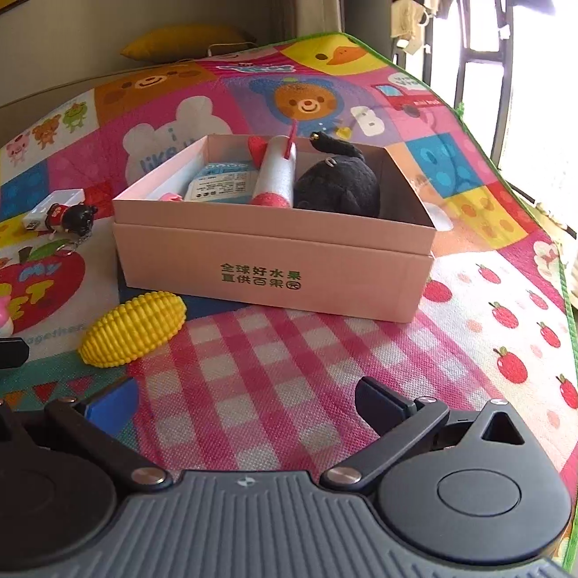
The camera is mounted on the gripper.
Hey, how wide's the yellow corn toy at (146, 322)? 3.0 centimetres
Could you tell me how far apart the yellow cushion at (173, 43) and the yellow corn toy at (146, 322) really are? 103.2 centimetres
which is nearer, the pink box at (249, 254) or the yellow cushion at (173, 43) the pink box
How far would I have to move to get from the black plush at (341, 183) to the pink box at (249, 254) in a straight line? 9.2 centimetres
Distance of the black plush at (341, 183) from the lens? 22.2 centimetres
